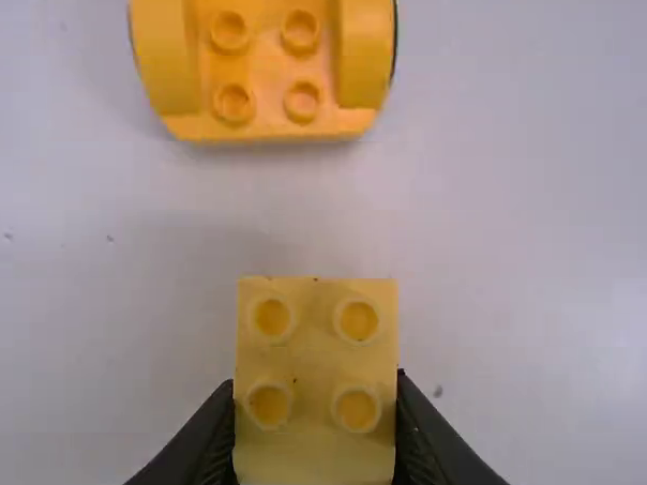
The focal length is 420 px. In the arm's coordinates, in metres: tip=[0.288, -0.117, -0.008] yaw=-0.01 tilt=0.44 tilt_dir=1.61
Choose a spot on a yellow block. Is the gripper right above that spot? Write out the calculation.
Yellow block: pixel (315, 384)
Spot straight below the gripper: (315, 399)
Error right in the image ≈ 0.000 m
Error up in the image ≈ 0.008 m
Image right, in the arm's axes = (cos(yaw), sin(yaw)) = (cos(-0.01), sin(-0.01)) = (1.000, -0.010)
Image up, in the arm's axes = (-sin(yaw), cos(yaw)) = (0.010, 1.000)
Move = error right · image right + error up · image up = 0.000 · (1.000, -0.010) + 0.008 · (0.010, 1.000) = (0.000, 0.008) m
New position = tip + move = (0.288, -0.117) + (0.000, 0.008) = (0.288, -0.109) m
Distance to move = √(0.000² + 0.008²) = 0.008 m
Lined up (within 0.02 m)? 0.008 < 0.02, so yes
